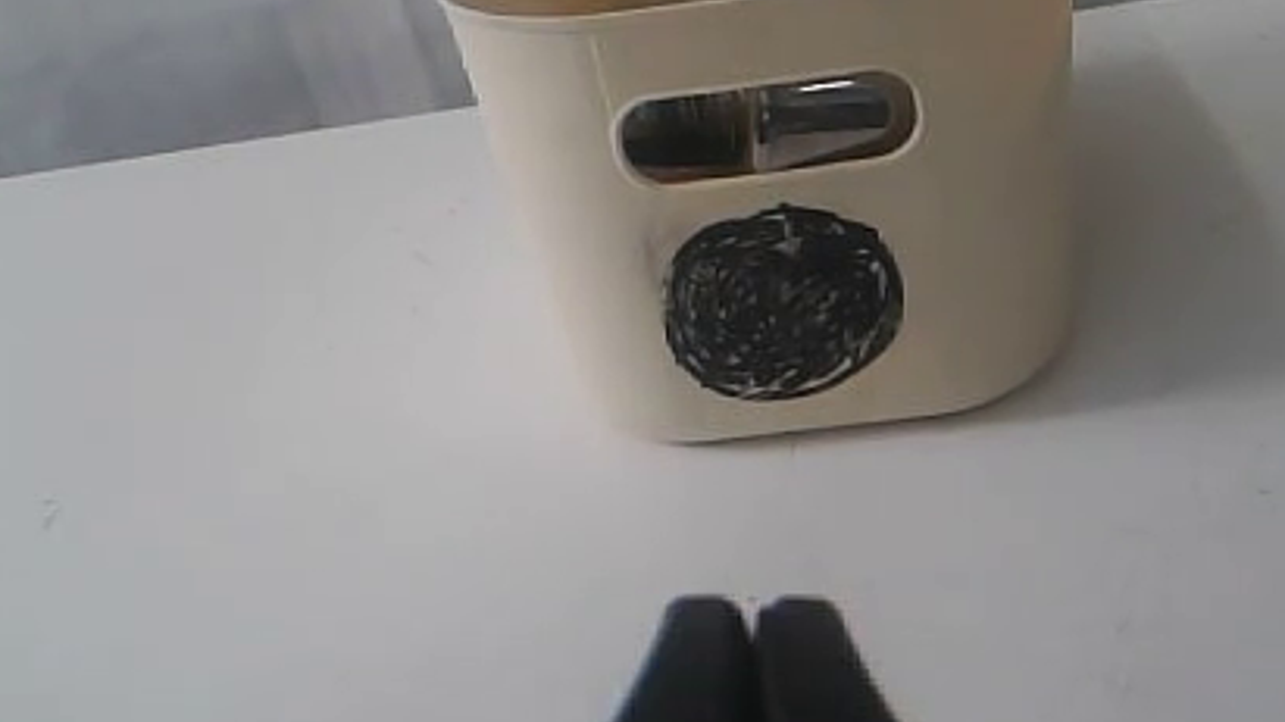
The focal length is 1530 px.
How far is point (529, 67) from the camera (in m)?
0.386
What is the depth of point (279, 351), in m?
0.559
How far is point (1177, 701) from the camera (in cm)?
34.6
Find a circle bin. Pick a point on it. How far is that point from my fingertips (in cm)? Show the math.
Where the fingertips would meet: at (751, 709), depth ~ 12.0 cm
Circle bin: at (876, 289), depth ~ 42.0 cm
Ahead = object depth - fingertip depth = 42.0 - 12.0 = 30.0 cm
Right of the fingertips ~ 3.8 cm
Down from the fingertips ~ -3.5 cm
Total distance = sqrt(ahead**2 + right**2 + down**2) = sqrt(30.0**2 + 3.8**2 + (-3.5)**2) = 30.4 cm
